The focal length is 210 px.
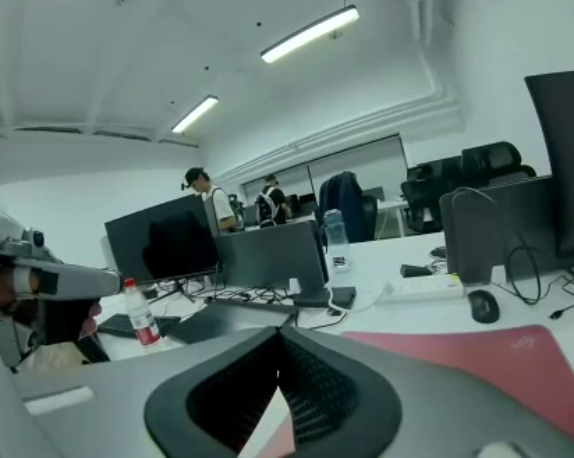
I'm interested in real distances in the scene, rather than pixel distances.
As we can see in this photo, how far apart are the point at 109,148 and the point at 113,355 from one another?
4.190 meters

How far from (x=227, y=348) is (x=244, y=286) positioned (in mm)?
842

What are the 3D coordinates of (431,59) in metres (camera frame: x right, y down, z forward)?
(2.090, -2.413, 2.143)

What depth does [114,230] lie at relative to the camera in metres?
0.872

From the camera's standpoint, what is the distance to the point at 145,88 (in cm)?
253.5

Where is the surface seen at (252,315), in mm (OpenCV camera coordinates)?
(-101, 259, 596)

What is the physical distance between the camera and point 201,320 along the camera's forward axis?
61.8 cm

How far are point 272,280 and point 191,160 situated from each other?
4.833 meters

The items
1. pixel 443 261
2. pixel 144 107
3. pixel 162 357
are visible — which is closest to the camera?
pixel 162 357

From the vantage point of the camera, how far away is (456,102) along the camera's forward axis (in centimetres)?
221.1

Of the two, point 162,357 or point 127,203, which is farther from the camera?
point 127,203

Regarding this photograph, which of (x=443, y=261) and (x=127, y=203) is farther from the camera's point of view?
(x=127, y=203)

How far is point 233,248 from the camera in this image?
0.870 metres

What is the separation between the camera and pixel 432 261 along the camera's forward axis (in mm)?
684

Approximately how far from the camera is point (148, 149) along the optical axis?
3721 millimetres

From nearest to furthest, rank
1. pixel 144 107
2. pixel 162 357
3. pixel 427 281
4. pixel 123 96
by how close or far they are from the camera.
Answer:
pixel 162 357 → pixel 427 281 → pixel 123 96 → pixel 144 107

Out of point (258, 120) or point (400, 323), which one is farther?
point (258, 120)

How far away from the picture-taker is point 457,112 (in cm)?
231.8

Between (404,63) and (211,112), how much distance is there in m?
3.580

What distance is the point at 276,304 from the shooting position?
0.675 metres

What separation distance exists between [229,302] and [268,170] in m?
3.919

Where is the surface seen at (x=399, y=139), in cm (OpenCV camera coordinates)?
(182.7, -143.5, 302.0)

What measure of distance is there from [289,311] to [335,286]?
22.5 centimetres
